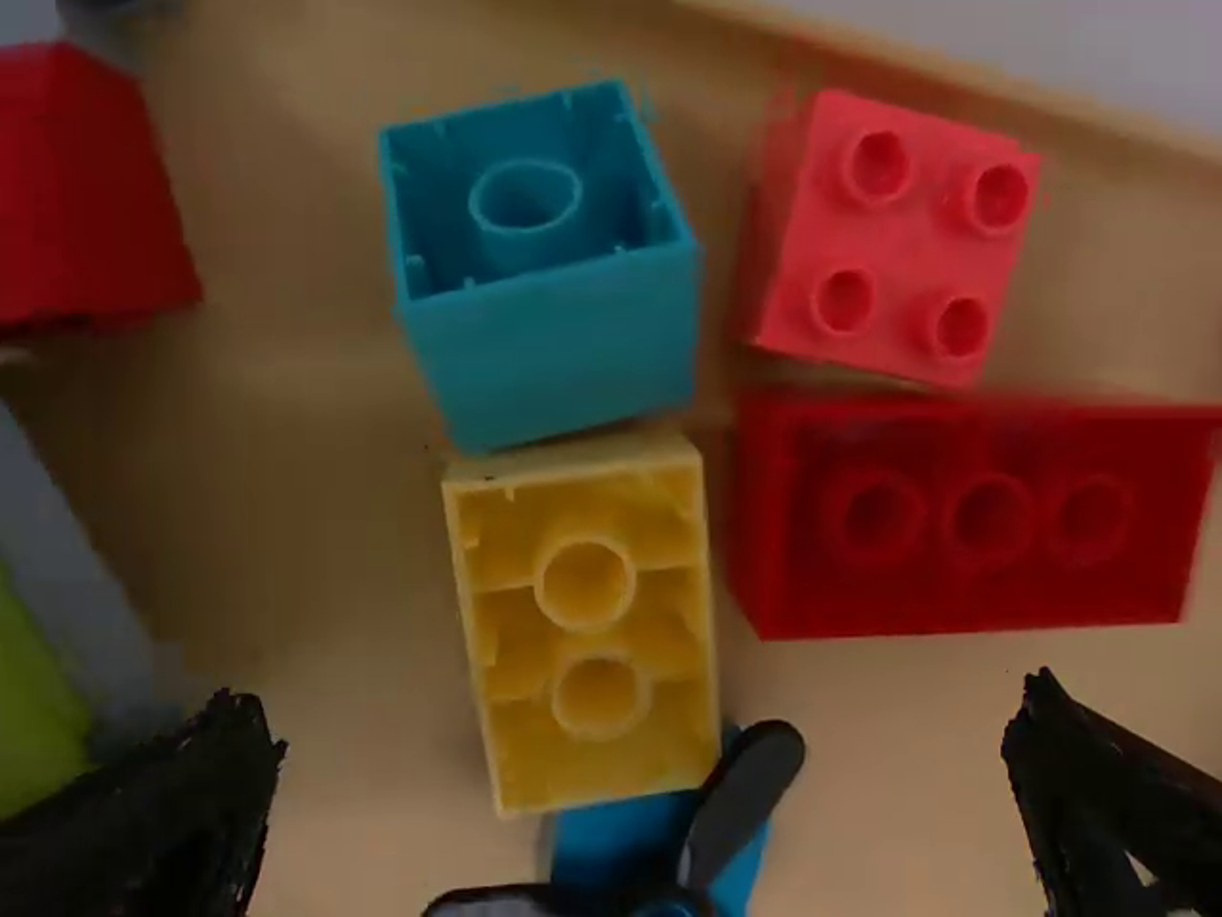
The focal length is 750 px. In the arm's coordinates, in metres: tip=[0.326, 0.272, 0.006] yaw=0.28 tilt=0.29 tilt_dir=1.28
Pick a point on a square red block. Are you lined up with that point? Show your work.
Square red block: at (892, 241)
Going straight down, the gripper lands at: (619, 695)
Offset right in the image ≈ 0.036 m
Offset up in the image ≈ 0.061 m
Image right, in the arm's axes = (cos(yaw), sin(yaw)) = (cos(0.28), sin(0.28)) = (0.961, 0.276)
Image up, in the arm's axes = (-sin(yaw), cos(yaw)) = (-0.276, 0.961)
Move = offset right × image right + offset up × image up = 0.036 × (0.961, 0.276) + 0.061 × (-0.276, 0.961) = (0.018, 0.069) m
Goal = tip + move = (0.326, 0.272) + (0.018, 0.069) = (0.344, 0.341) m
Distance to move = √(0.018² + 0.069²) = 0.071 m
Lined up (within 0.02 m)? 0.071 ≥ 0.02, so no
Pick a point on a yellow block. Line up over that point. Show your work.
Yellow block: at (583, 619)
Going straight down, the gripper lands at: (619, 695)
Offset right in the image ≈ -0.005 m
Offset up in the image ≈ 0.012 m
Image right, in the arm's axes = (cos(yaw), sin(yaw)) = (cos(0.28), sin(0.28)) = (0.961, 0.276)
Image up, in the arm's axes = (-sin(yaw), cos(yaw)) = (-0.276, 0.961)
Move = offset right × image right + offset up × image up = -0.005 × (0.961, 0.276) + 0.012 × (-0.276, 0.961) = (-0.008, 0.010) m
Goal = tip + move = (0.326, 0.272) + (-0.008, 0.010) = (0.318, 0.282) m
Distance to move = √((-0.008)² + 0.010²) = 0.013 m
Lined up before moving (within 0.02 m)? 0.013 < 0.02, so yes
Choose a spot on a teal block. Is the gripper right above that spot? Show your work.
Teal block: at (543, 325)
Going straight down, the gripper lands at: (619, 695)
Offset right in the image ≈ -0.009 m
Offset up in the image ≈ 0.052 m
Image right, in the arm's axes = (cos(yaw), sin(yaw)) = (cos(0.28), sin(0.28)) = (0.961, 0.276)
Image up, in the arm's axes = (-sin(yaw), cos(yaw)) = (-0.276, 0.961)
Move = offset right × image right + offset up × image up = -0.009 × (0.961, 0.276) + 0.052 × (-0.276, 0.961) = (-0.023, 0.047) m
Goal = tip + move = (0.326, 0.272) + (-0.023, 0.047) = (0.303, 0.319) m
Distance to move = √((-0.023)² + 0.047²) = 0.052 m
Lined up (within 0.02 m)? 0.052 ≥ 0.02, so no
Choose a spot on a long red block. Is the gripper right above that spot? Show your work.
Long red block: at (976, 518)
Going straight down, the gripper lands at: (619, 695)
Offset right in the image ≈ 0.053 m
Offset up in the image ≈ 0.022 m
Image right, in the arm's axes = (cos(yaw), sin(yaw)) = (cos(0.28), sin(0.28)) = (0.961, 0.276)
Image up, in the arm's axes = (-sin(yaw), cos(yaw)) = (-0.276, 0.961)
Move = offset right × image right + offset up × image up = 0.053 × (0.961, 0.276) + 0.022 × (-0.276, 0.961) = (0.045, 0.036) m
Goal = tip + move = (0.326, 0.272) + (0.045, 0.036) = (0.371, 0.308) m
Distance to move = √(0.045² + 0.036²) = 0.058 m
Lined up (within 0.02 m)? 0.058 ≥ 0.02, so no
